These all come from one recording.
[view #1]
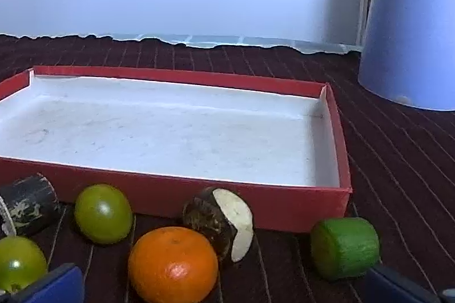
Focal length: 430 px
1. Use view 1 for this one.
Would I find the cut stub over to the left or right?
left
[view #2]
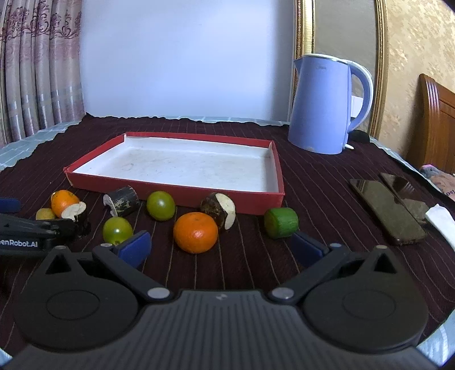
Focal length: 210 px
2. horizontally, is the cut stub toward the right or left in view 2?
left
